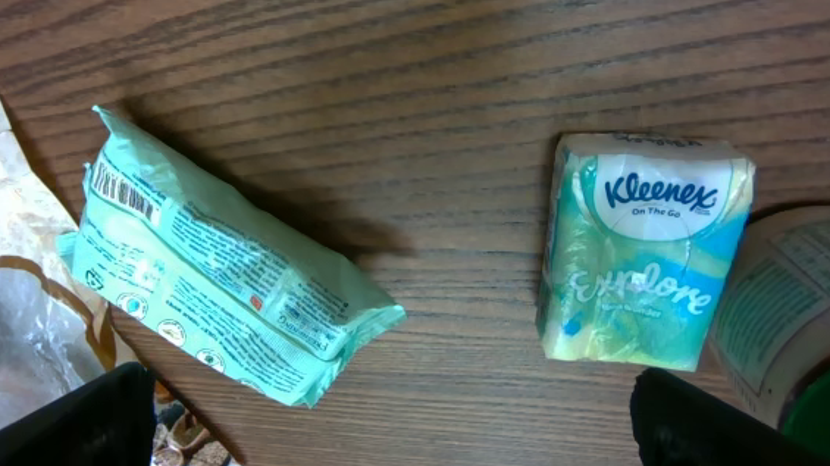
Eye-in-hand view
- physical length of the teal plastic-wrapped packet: 11 cm
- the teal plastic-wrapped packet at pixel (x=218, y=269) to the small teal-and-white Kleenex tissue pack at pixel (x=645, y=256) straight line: 14 cm
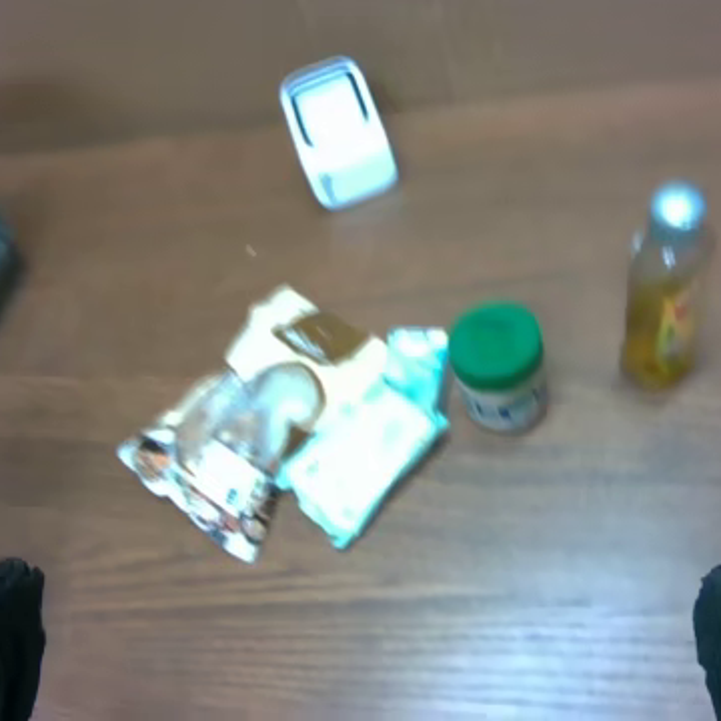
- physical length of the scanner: 15 cm
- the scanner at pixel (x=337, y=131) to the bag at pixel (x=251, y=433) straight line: 32 cm
